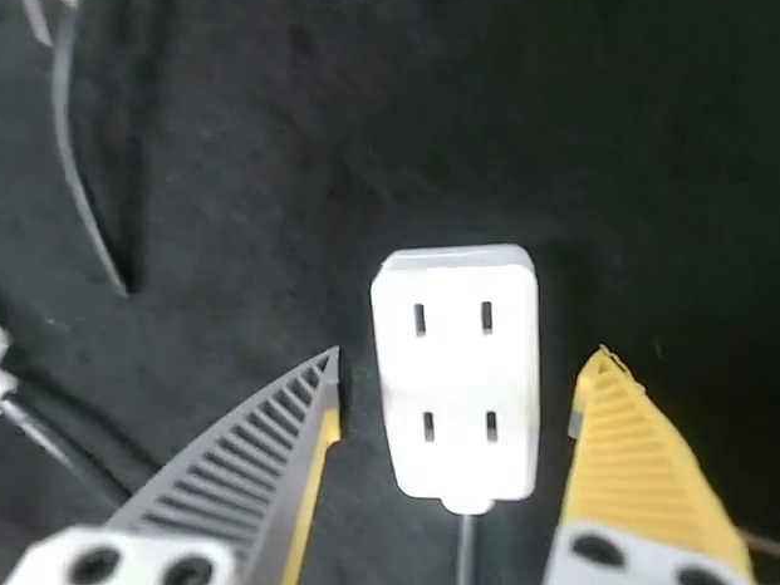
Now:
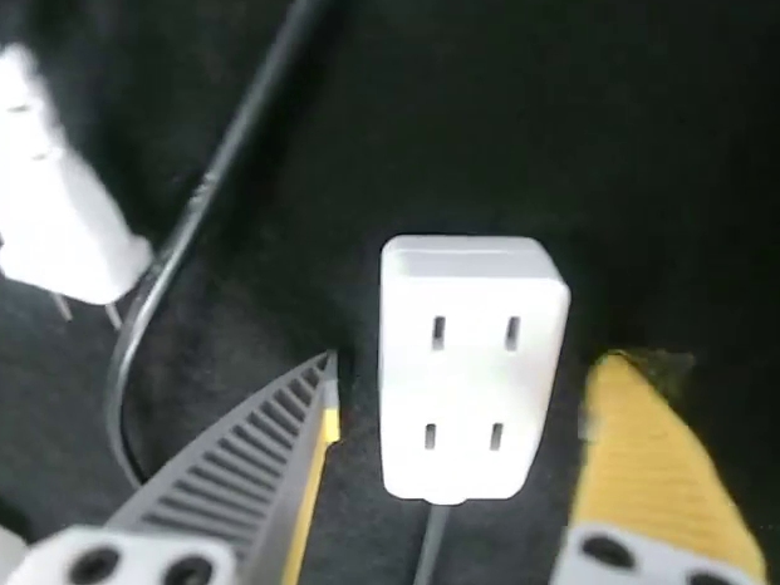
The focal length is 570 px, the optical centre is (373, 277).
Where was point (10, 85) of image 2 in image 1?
out of view
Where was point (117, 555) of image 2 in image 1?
on the gripper
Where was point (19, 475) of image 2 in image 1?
out of view
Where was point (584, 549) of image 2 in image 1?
on the gripper
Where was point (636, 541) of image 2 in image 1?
on the gripper
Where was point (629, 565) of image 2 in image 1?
on the gripper
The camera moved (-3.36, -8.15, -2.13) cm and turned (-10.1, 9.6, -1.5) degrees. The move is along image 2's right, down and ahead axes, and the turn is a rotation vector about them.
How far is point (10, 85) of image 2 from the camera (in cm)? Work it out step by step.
In image 1: out of view, so can't triangulate
Estimated depth ≈ 7.9 cm
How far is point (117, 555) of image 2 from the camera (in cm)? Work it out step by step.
In image 1: it moves with the camera, so can't triangulate
Estimated depth ≈ 6.9 cm
